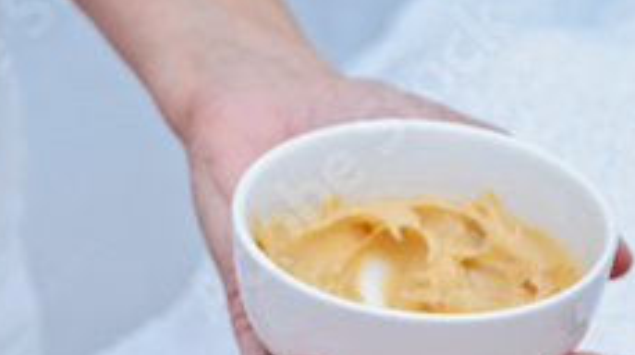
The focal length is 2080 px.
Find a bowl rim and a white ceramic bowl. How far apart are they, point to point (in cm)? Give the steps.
Bowl rim: at (445, 134), depth ≈ 64.4 cm
White ceramic bowl: at (400, 334), depth ≈ 57.2 cm
Offset across the image ≈ 6.7 cm
Depth offset = 64.4 - 57.2 = 7.2 cm
Total distance = sqrt(offset across the image^2 + depth offset^2) = sqrt(6.7^2 + 7.2^2) = 9.8 cm
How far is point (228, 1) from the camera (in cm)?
73.4
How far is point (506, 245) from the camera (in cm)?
62.1
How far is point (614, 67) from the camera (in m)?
0.762
